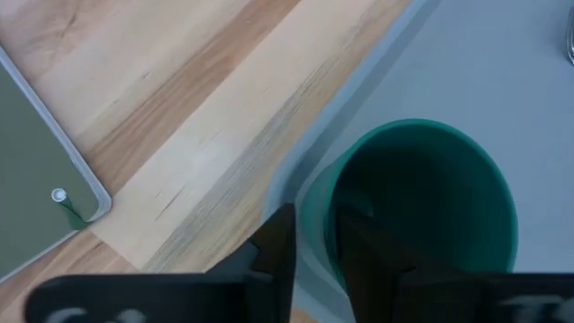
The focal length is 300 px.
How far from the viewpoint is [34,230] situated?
18.0 cm

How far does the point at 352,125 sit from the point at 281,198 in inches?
3.23

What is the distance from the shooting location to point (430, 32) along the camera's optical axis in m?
0.25

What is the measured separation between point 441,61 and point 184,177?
22.7 centimetres

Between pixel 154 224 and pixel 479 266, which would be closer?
pixel 479 266

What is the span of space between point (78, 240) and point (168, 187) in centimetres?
6.5

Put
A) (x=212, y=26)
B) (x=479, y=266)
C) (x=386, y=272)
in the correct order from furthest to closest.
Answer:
(x=212, y=26) > (x=479, y=266) > (x=386, y=272)

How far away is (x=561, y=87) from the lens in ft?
0.87

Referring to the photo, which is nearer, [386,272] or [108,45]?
[386,272]

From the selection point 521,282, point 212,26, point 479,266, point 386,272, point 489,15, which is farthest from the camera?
point 489,15

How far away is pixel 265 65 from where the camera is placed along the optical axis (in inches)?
8.87

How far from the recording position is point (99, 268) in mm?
189

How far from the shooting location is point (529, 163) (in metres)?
0.25

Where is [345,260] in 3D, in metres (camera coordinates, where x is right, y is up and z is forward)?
(0.018, -0.030, 0.088)

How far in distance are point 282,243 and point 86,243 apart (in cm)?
17.8

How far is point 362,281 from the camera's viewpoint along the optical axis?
7.4cm

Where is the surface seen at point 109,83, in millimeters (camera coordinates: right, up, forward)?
(-126, 55, 207)

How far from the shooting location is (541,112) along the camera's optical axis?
25.6cm

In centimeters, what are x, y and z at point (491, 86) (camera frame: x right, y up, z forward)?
(17.7, 6.4, 25.2)

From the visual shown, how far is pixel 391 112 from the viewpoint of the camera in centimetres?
23.2

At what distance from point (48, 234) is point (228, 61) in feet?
0.54

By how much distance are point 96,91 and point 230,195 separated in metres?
0.12

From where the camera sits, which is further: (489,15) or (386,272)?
(489,15)
